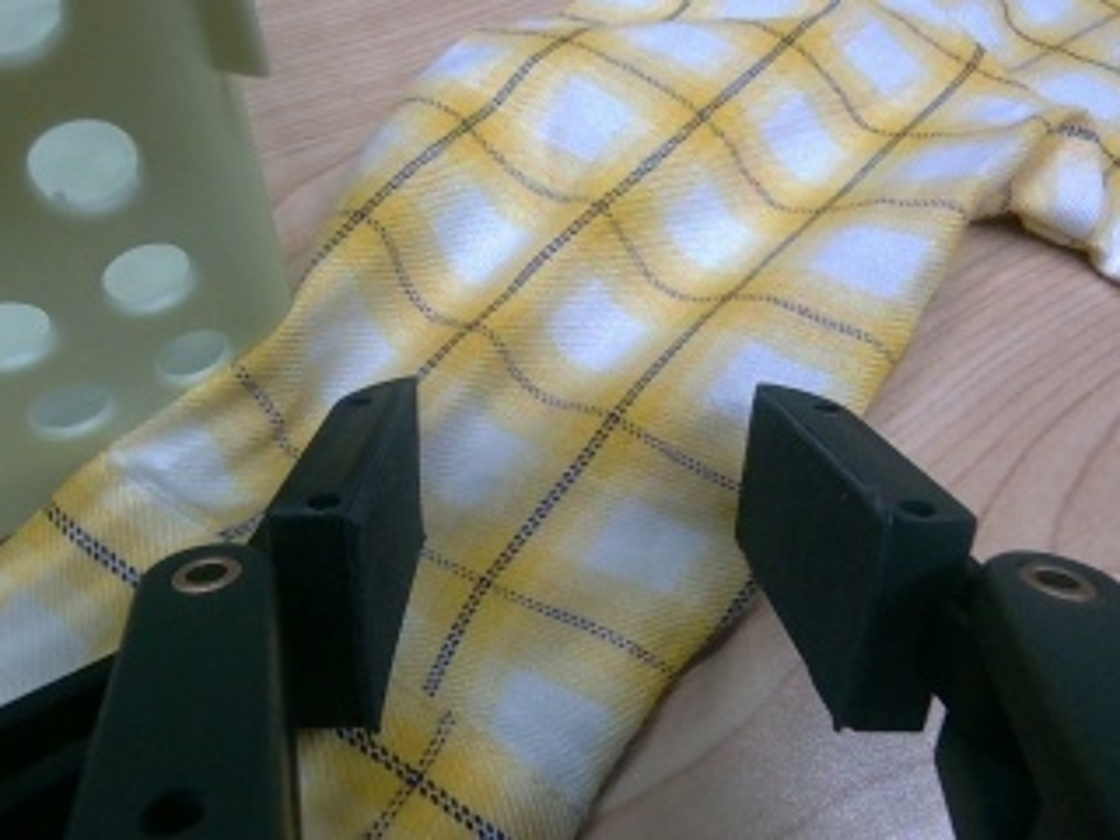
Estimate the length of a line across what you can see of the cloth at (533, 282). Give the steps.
Real size ≈ 10.0 cm
Edge pixels: (407, 102), (751, 595)
Apparent size = √((751 - 407)² + (595 - 102)²) = 601 px
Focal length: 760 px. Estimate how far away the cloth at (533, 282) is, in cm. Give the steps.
Distance = focal length · real size / apparent size = 760 · 10.0 / 601 = 12.6 cm
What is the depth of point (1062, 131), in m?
0.14
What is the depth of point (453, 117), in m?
0.13
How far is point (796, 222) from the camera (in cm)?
14.0
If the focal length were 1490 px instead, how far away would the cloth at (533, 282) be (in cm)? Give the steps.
Distance = focal length · real size / apparent size = 1490 · 10.0 / 601 = 24.8 cm
